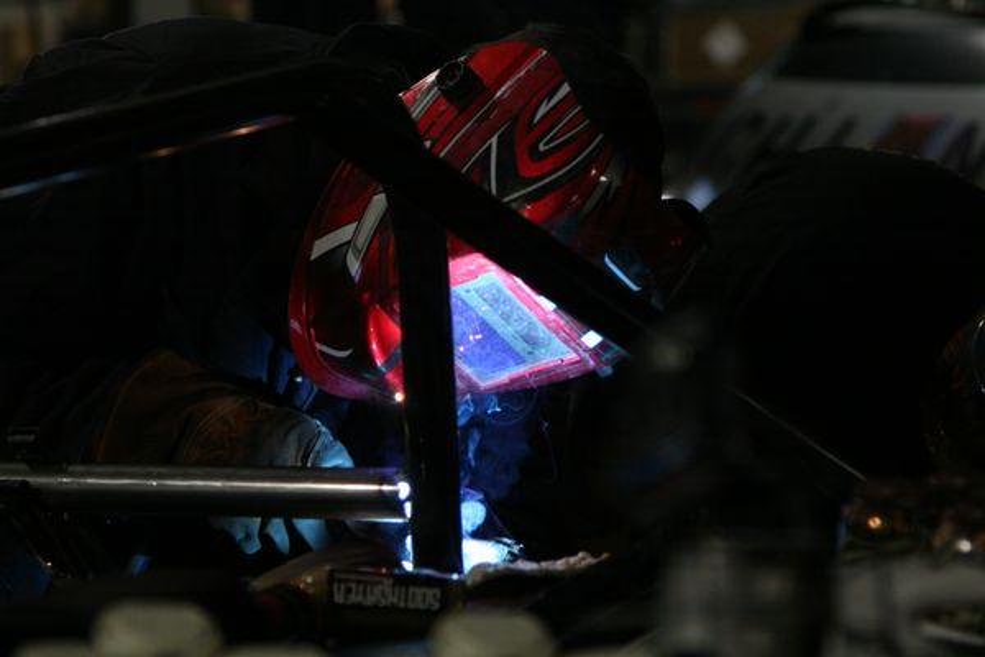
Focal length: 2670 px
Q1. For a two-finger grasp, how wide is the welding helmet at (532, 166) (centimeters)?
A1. 25.7 centimeters.

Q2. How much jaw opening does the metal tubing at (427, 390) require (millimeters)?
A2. 33 millimeters.

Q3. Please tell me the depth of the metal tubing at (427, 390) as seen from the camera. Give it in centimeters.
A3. 177.0 centimeters.

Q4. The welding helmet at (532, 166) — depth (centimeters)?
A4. 200.4 centimeters.

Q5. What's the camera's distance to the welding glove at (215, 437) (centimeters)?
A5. 194.4 centimeters.

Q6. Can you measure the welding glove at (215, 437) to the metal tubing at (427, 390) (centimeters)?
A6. 23.9 centimeters.

